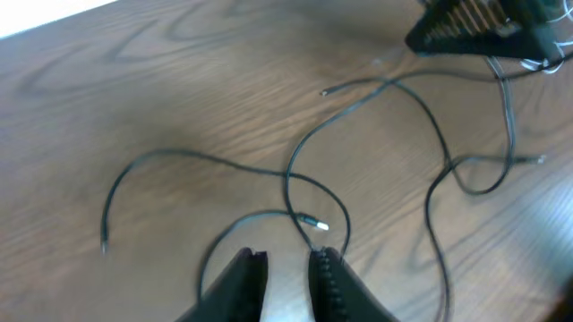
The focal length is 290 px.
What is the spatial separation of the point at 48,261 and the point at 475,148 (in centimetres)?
57.9

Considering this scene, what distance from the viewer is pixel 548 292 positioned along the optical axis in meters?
0.376

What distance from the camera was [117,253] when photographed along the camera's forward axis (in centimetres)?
32.4

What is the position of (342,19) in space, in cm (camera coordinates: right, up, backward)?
(9.4, 25.0, -51.0)

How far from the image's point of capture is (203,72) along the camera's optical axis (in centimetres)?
43.0

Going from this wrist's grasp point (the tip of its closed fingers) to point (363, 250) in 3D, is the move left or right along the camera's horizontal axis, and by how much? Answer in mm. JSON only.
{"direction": "right", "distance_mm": 94}

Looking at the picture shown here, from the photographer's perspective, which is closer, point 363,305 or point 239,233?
point 363,305

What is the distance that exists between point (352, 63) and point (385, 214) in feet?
0.817

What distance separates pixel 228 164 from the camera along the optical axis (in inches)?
15.04

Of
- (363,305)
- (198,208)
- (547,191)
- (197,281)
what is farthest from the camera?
(547,191)

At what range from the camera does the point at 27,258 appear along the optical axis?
310 millimetres

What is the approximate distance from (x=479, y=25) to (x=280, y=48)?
0.347 m

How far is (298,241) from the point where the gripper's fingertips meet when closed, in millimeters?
270

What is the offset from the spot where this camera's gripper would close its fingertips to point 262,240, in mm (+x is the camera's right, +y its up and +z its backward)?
(-31, -62, -257)

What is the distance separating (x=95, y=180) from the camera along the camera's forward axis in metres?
0.351

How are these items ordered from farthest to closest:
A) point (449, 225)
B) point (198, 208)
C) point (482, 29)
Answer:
point (449, 225) → point (198, 208) → point (482, 29)

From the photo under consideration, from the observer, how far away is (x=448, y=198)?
407 millimetres

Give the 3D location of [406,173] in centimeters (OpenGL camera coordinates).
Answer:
(16.6, -1.8, -41.2)

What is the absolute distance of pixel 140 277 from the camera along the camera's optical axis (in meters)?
0.318

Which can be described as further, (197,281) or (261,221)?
(261,221)

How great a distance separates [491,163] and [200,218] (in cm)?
43.0

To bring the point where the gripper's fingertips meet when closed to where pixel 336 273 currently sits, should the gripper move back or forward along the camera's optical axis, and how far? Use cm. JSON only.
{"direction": "back", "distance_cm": 2.0}

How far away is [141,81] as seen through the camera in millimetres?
409

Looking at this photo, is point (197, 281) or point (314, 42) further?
point (314, 42)

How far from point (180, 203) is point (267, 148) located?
5.15 inches

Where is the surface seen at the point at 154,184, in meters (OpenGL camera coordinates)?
(-0.166, -0.029, -0.359)

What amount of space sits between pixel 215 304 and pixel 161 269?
30.6cm
